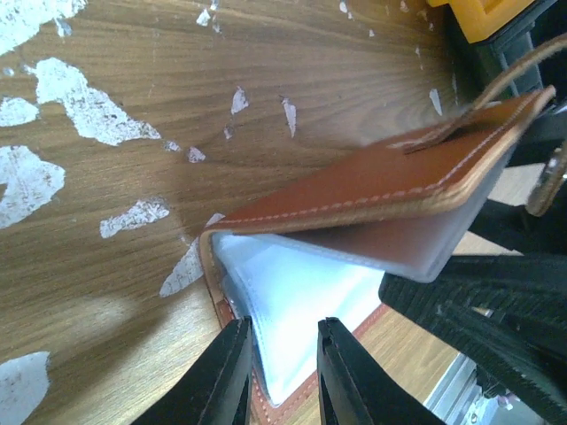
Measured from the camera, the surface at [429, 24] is 0.21 m away.
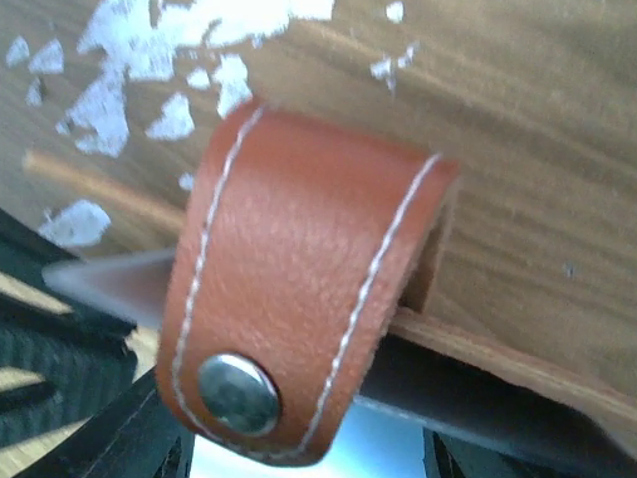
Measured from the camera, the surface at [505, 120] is 0.12 m away.
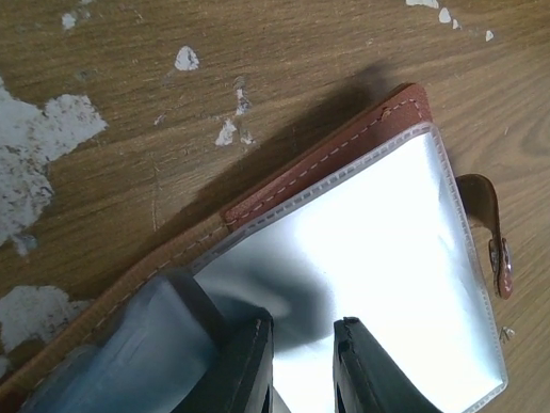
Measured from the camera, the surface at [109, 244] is 0.08 m away.
